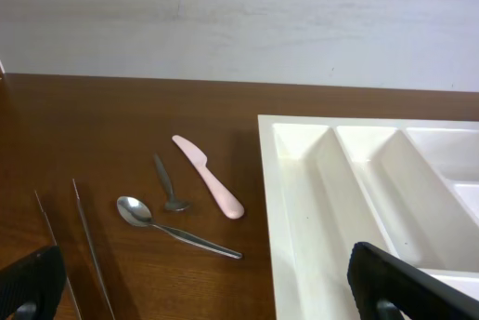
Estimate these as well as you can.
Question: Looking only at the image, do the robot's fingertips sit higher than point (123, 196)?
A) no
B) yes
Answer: A

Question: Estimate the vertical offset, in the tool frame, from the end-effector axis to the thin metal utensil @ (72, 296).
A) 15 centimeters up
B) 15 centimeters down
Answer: B

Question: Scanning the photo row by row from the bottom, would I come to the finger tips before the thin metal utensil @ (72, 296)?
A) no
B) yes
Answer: A

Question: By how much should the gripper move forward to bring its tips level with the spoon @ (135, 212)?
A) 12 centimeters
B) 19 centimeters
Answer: B

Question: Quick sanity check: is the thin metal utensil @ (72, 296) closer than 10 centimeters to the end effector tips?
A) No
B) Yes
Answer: A

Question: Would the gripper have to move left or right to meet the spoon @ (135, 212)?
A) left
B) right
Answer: A

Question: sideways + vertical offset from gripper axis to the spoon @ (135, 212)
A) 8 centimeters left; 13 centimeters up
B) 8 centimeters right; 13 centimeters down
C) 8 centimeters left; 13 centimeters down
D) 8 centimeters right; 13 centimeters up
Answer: C

